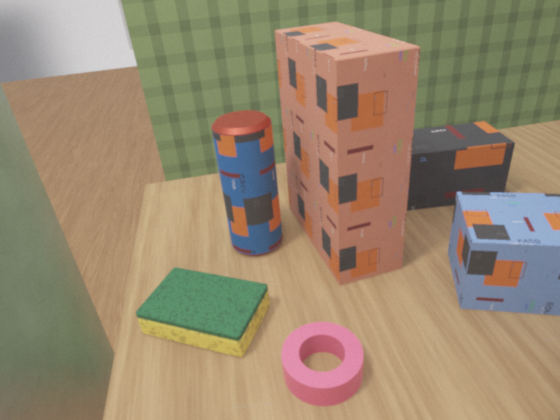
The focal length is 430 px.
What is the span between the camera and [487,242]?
308mm

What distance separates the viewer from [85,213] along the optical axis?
1900mm

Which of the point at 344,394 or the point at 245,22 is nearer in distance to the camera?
the point at 344,394

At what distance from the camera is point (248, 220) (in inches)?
15.75

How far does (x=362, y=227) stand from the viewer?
35.4cm

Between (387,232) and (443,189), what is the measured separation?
0.136 m

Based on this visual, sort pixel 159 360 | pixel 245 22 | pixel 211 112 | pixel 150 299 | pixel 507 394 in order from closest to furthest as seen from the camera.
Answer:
pixel 507 394 < pixel 159 360 < pixel 150 299 < pixel 245 22 < pixel 211 112

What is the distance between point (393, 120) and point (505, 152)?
202 mm

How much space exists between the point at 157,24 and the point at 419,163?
518 millimetres

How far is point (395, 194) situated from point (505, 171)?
7.31 inches

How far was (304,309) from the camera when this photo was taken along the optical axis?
1.177ft

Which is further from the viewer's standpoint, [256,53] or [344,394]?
[256,53]

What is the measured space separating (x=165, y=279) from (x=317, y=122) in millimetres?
184

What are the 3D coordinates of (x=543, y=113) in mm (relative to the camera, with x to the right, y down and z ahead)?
(582, -213, 949)

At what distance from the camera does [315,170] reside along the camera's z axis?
14.65 inches

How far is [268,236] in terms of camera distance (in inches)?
16.31

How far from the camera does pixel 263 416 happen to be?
280 mm

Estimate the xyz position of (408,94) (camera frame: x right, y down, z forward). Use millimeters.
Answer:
(92, -82, 306)

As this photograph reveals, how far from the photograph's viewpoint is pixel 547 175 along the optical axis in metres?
0.514

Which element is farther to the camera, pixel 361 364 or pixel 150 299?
pixel 150 299

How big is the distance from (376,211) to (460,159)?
6.09 inches

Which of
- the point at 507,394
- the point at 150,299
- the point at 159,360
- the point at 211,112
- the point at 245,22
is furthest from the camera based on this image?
the point at 211,112

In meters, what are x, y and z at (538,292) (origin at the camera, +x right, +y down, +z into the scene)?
(0.194, 0.062, 0.322)
